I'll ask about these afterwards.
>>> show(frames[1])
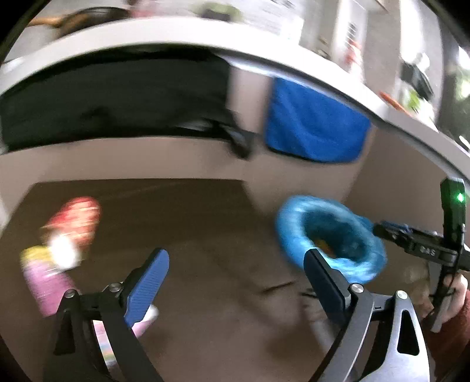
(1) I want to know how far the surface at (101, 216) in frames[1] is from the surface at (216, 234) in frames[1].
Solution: The surface at (101, 216) in frames[1] and the surface at (216, 234) in frames[1] sit about 8.2 inches from each other.
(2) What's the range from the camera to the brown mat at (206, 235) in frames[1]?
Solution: In camera coordinates, the brown mat at (206, 235) in frames[1] has a depth of 10.9 inches.
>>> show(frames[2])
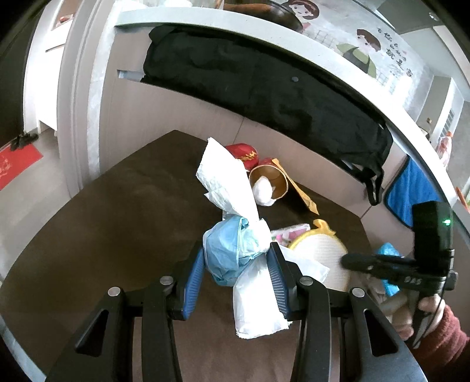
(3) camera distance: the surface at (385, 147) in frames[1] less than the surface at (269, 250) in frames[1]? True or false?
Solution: false
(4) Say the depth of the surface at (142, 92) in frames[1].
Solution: The surface at (142, 92) in frames[1] sits 9.8 inches from the camera.
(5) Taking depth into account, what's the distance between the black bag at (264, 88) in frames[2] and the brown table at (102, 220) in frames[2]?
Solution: The actual distance between the black bag at (264, 88) in frames[2] and the brown table at (102, 220) in frames[2] is close to 14.8 inches.
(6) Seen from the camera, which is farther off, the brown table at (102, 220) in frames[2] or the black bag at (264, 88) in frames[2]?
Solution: Of the brown table at (102, 220) in frames[2] and the black bag at (264, 88) in frames[2], the more remote from the camera is the black bag.
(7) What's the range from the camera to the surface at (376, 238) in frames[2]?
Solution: The surface at (376, 238) in frames[2] appears at a camera distance of 19.0 inches.
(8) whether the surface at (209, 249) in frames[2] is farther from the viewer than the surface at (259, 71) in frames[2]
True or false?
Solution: false
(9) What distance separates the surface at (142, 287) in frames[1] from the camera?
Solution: From the lens, the surface at (142, 287) in frames[1] is about 2.9 inches away.
